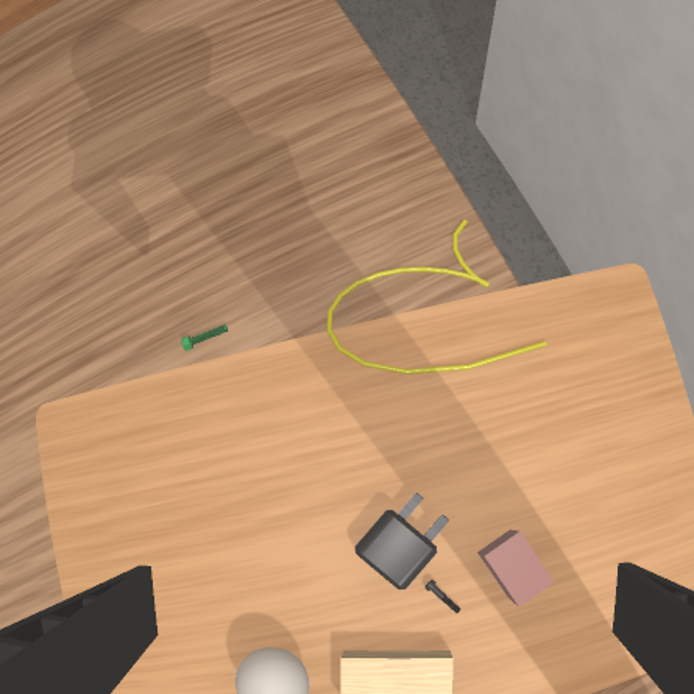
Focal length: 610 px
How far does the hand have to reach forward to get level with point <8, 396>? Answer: 299 millimeters.
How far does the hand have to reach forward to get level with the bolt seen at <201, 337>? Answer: 296 millimeters.
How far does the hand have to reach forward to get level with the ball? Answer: 207 millimeters.
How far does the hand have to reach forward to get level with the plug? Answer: 247 millimeters.
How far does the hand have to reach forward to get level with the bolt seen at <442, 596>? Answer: 254 millimeters.
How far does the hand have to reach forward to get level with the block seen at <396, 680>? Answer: 228 millimeters.
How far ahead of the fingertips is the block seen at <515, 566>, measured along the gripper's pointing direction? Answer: 229 millimeters in the pointing direction.
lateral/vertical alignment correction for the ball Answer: Needs 68 millimeters left and 134 millimeters down to point at the ball.
